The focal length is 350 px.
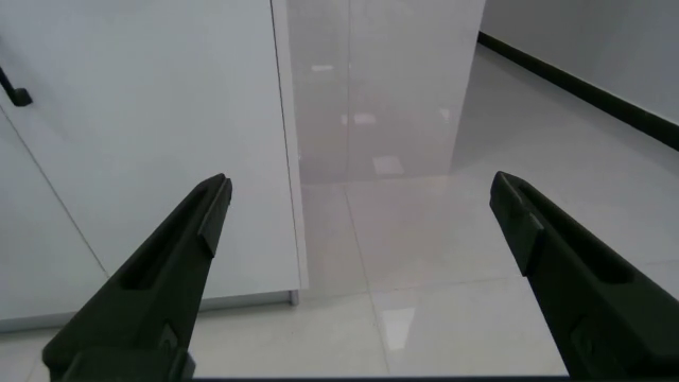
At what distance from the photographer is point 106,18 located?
430mm

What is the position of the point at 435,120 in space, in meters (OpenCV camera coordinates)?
(0.337, -0.252, 1.180)

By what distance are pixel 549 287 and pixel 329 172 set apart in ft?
3.811

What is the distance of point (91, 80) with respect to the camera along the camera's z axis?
47.1 centimetres

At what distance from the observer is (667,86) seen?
1.435 metres

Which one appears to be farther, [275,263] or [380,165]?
[380,165]

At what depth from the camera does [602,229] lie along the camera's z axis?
1.049m

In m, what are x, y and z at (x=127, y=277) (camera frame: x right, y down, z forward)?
(-0.049, 0.019, 0.080)

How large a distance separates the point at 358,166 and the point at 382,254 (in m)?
0.396

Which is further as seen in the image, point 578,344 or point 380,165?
point 380,165

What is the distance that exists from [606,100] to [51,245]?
2.210 m

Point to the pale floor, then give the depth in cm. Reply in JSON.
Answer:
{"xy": [424, 244], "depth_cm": 99.9}

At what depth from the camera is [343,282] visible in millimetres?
900

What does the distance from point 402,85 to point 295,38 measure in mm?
361

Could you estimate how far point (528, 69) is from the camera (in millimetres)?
2054

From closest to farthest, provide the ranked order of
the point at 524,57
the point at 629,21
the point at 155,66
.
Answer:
the point at 155,66 → the point at 629,21 → the point at 524,57

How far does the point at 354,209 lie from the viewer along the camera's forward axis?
3.669 feet

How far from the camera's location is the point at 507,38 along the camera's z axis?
7.453ft
